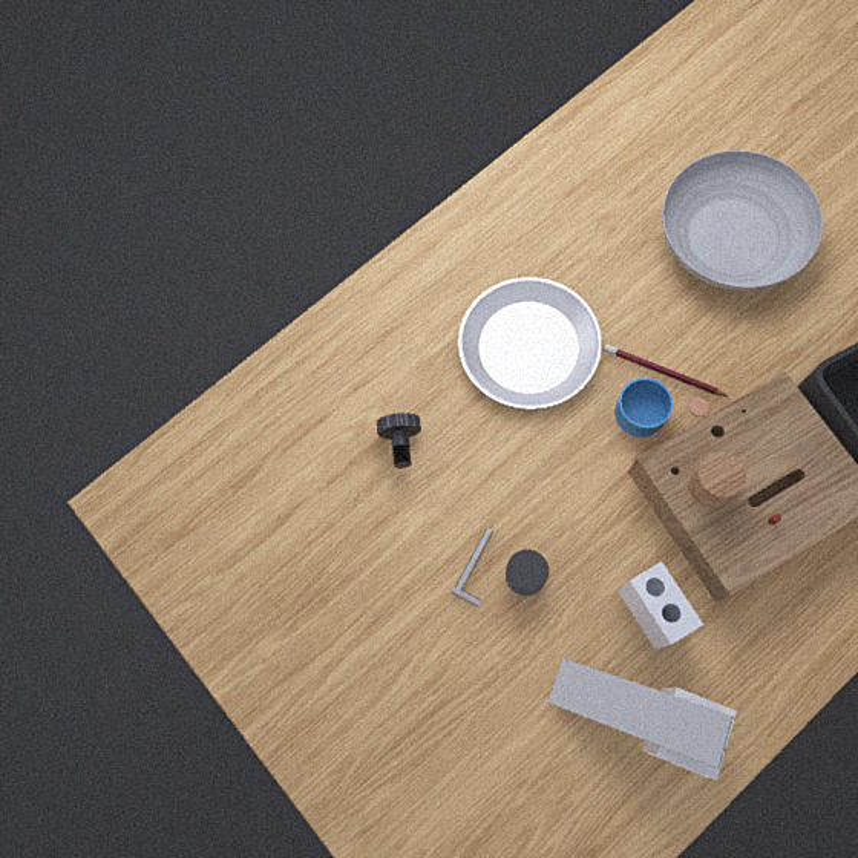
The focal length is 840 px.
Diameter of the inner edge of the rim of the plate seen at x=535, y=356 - 15.4 cm
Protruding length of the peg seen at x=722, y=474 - 4.5 cm
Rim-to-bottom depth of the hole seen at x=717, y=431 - 2.2 cm
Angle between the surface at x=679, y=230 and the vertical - 60 deg
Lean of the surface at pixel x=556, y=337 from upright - 90 deg
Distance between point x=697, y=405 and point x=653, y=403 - 4.9 cm
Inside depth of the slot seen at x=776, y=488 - 2.2 cm
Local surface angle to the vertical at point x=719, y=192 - 63 deg
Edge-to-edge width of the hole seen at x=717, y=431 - 1.3 cm
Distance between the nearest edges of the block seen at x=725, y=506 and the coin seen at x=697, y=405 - 1.1 cm
